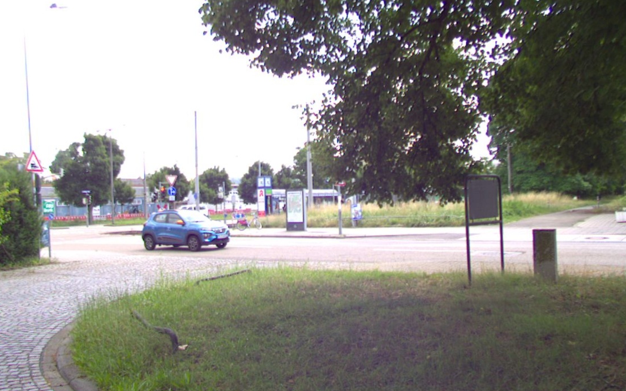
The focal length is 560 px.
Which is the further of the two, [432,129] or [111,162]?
[111,162]

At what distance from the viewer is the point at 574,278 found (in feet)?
29.9

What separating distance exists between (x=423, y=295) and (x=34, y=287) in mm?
9855

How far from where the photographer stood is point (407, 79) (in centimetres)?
822

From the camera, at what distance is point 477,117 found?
30.8 ft

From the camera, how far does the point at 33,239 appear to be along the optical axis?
1695 cm

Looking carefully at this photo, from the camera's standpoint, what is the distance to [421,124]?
9.38 m

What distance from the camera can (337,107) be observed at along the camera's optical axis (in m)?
8.77

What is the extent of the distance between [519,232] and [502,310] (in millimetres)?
22234

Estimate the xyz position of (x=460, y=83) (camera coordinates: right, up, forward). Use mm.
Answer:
(2371, 1768, 9498)

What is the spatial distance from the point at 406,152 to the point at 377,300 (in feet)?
8.60

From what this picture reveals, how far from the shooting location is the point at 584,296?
8118 mm

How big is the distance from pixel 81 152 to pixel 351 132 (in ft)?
222

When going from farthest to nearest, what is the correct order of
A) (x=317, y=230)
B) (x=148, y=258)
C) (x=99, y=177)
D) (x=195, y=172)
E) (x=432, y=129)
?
(x=99, y=177) → (x=195, y=172) → (x=317, y=230) → (x=148, y=258) → (x=432, y=129)

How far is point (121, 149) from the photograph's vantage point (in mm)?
73474

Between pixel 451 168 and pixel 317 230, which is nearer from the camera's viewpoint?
pixel 451 168

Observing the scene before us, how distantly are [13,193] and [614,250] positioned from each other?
18624mm

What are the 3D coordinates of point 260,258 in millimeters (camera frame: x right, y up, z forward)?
(-1837, -2092, 19248)

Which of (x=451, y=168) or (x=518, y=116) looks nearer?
(x=518, y=116)

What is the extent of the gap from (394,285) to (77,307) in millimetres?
5851

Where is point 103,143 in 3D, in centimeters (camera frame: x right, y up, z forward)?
(-2793, 671, 7282)

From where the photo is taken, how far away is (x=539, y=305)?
24.8 feet

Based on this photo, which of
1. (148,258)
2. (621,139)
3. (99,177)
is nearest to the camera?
(621,139)
